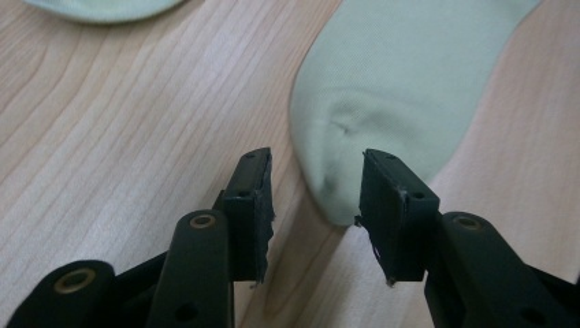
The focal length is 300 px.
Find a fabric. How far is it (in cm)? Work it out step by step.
Position in the image: (397, 64)
Edges: (315, 43), (465, 128)
Span in the image = sqrt((465 - 315)^2 + (128 - 43)^2) = 172 px
Actual span ≈ 7.7 cm
Depth = focal length * actual span / span in the image = 300 * 7.7 / 172 = 13.4 cm
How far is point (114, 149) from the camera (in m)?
0.116
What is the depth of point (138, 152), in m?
0.117
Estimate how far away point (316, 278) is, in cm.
11.2
